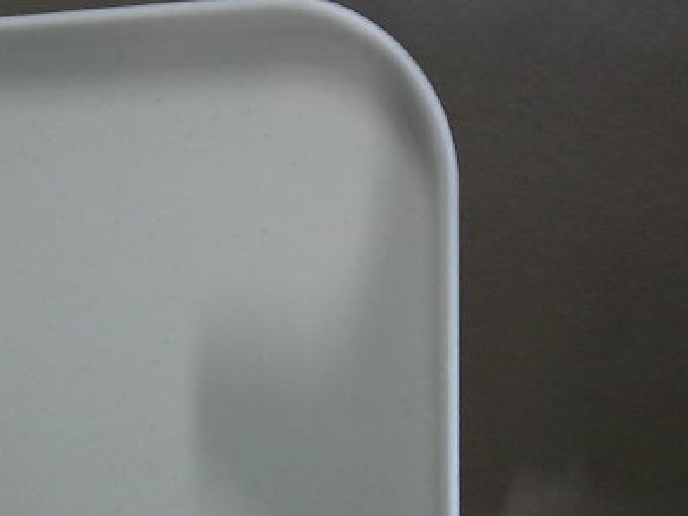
(1) How far does the surface at <551, 169> lie from the point of view of this shot? Tell me briefly.
Solution: Looking through the camera, the surface at <551, 169> is about 23.2 centimetres away.
(2) What's the depth to the surface at <336, 459>? Tell me briefly.
Solution: The distance between the lens and the surface at <336, 459> is 21.0 centimetres.
(3) What's the distance from my viewpoint to the surface at <645, 457>? Tell me briefly.
Solution: Along the camera's viewing axis, the surface at <645, 457> is 22.6 centimetres out.
(4) What distance separates the surface at <113, 370> from the camera? Tell me briefly.
Solution: Along the camera's viewing axis, the surface at <113, 370> is 22.1 centimetres out.
(5) What's the as-the-crow-flies distance from the surface at <551, 169> to the surface at <336, 459>? Tell me briefly.
Solution: From the surface at <551, 169> to the surface at <336, 459> it is 10.2 centimetres.
(6) i need the depth for the surface at <346, 231>
Tell me briefly.
Solution: The estimated depth of the surface at <346, 231> from the camera is 20.7 centimetres.
(7) Quick one: depth of the surface at <607, 400>? Tell me briefly.
Solution: In this image, the depth of the surface at <607, 400> is roughly 22.9 centimetres.
